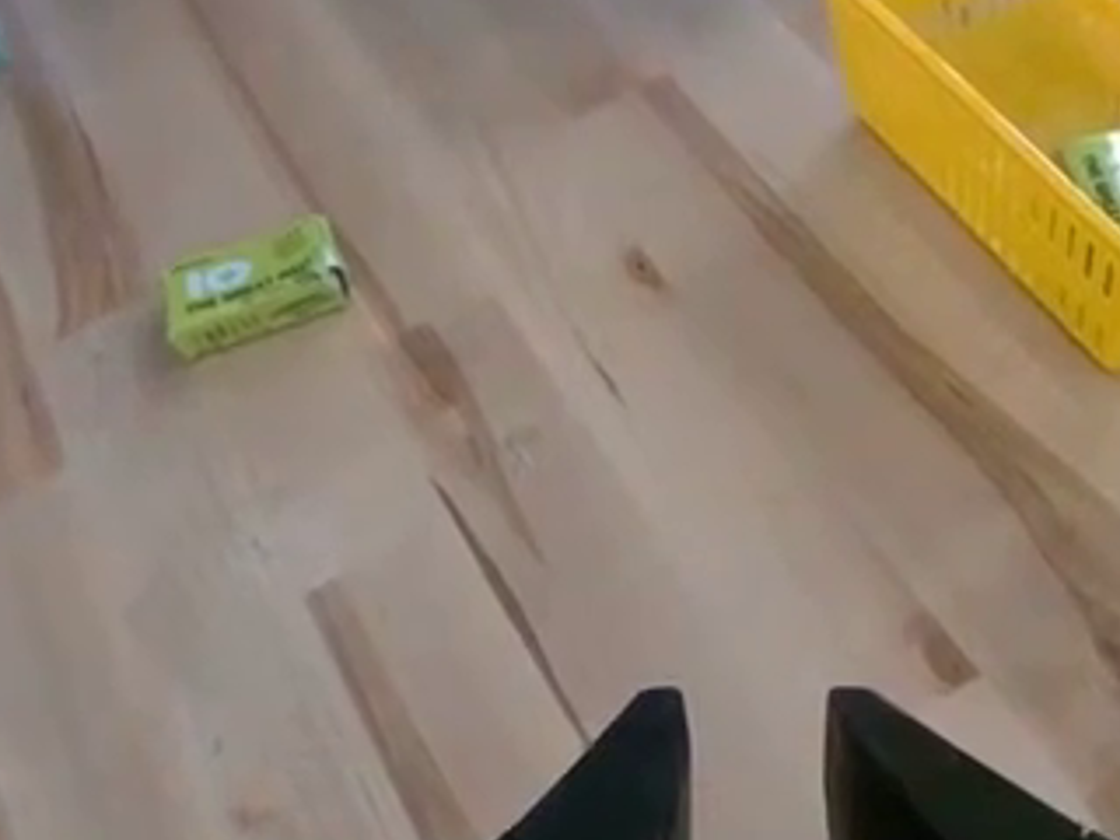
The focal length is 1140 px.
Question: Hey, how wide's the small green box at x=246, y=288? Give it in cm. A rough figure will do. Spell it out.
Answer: three centimetres

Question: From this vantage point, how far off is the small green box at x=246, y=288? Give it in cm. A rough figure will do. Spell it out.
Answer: thirty-three centimetres

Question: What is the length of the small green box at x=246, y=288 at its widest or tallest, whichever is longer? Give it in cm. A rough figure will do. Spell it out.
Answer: five centimetres

